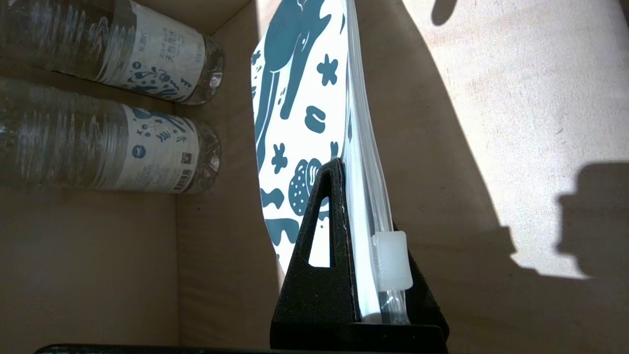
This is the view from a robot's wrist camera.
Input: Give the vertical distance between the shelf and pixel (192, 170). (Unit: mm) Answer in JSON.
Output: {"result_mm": 27}
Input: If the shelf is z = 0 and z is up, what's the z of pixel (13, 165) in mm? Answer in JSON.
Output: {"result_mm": 139}
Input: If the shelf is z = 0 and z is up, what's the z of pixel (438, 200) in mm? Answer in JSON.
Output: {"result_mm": 0}
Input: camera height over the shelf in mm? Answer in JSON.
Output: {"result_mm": 168}
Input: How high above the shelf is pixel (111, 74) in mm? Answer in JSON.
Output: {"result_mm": 87}
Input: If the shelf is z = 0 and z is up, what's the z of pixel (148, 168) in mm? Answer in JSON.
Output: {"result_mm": 64}
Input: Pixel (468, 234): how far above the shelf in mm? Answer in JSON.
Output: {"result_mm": 0}
